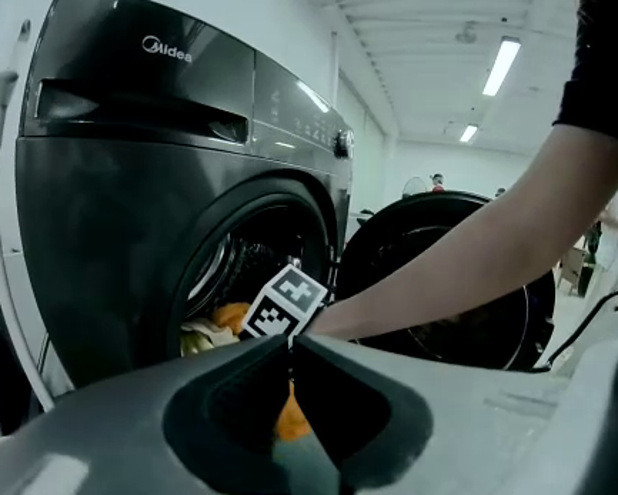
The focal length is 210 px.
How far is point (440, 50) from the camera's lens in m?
1.741

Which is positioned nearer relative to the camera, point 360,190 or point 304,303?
point 304,303

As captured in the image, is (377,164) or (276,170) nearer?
(276,170)

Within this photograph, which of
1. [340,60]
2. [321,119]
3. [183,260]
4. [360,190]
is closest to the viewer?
[183,260]

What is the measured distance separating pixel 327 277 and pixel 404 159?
215.50 inches

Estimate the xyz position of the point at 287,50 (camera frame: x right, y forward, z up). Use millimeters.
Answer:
(-126, 1161, 1391)

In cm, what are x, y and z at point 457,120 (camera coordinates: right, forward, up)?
(308.2, 350.8, 250.1)

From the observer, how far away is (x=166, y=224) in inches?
6.30

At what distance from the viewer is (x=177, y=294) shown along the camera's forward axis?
18.9 centimetres

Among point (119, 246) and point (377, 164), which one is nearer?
point (119, 246)

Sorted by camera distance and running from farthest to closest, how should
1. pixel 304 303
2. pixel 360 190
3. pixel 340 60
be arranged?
pixel 360 190 > pixel 340 60 > pixel 304 303

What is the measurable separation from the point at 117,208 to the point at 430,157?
5944mm

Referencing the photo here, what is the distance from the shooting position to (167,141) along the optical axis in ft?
0.450

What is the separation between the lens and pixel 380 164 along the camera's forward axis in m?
4.637

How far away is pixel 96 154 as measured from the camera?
3.86 inches

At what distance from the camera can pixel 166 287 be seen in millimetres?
178

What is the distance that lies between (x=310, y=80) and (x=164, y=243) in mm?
1915

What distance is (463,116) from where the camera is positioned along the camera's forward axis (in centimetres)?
326.9

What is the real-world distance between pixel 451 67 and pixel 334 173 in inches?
128.82

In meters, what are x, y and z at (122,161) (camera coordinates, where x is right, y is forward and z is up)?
(-0.134, 0.115, 0.060)

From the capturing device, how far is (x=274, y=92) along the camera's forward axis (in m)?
0.218

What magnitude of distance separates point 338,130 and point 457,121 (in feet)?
16.365

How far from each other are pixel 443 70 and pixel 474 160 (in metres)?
3.059
